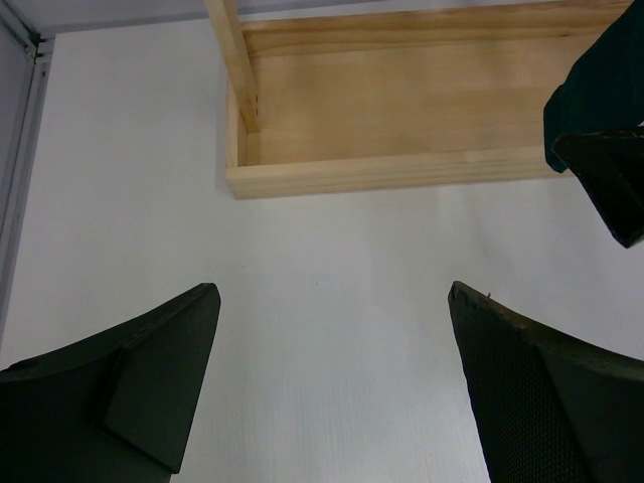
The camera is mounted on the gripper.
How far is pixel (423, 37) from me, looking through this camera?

54.0 centimeters.

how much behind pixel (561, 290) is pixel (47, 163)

7.5 centimeters.

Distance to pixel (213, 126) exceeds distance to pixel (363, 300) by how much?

8.7 centimeters.

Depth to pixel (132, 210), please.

47.7 centimeters.

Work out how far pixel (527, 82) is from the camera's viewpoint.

52.7 centimeters.

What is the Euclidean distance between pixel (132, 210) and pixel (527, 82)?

54.2 centimeters.

